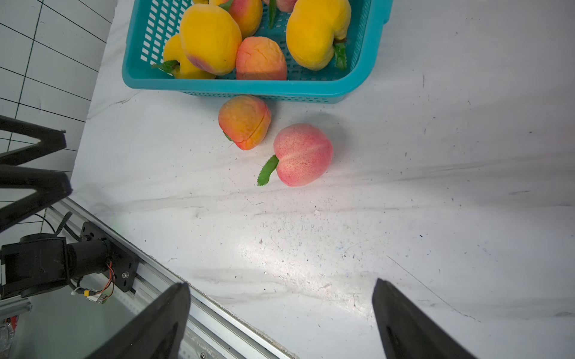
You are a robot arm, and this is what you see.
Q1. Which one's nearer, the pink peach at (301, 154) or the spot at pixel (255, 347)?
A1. pink peach at (301, 154)

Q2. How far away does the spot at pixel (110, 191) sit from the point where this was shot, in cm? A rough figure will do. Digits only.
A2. 46

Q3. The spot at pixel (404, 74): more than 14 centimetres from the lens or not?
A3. yes

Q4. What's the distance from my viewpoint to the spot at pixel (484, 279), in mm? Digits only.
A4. 207

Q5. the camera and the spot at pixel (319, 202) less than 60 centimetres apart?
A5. yes

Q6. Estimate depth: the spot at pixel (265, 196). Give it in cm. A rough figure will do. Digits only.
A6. 31

